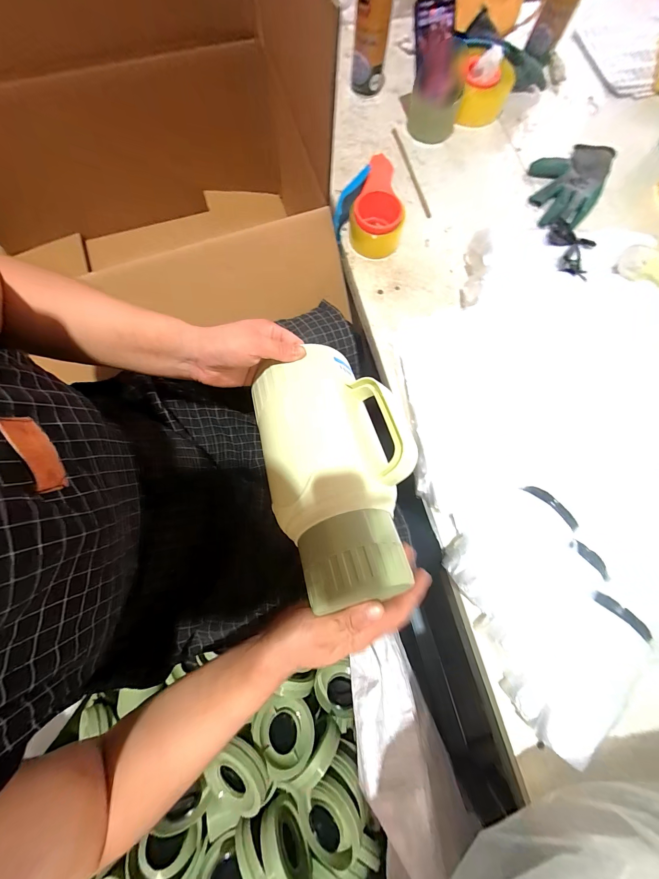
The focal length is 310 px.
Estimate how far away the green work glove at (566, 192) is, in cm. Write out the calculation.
Opposite edges: (526, 173), (610, 173)
True size ≈ 15.7 cm
Apparent size = 610 - 526 = 84 px
Depth = focal length * true size / apparent size = 310 * 15.7 / 84 = 57.9 cm
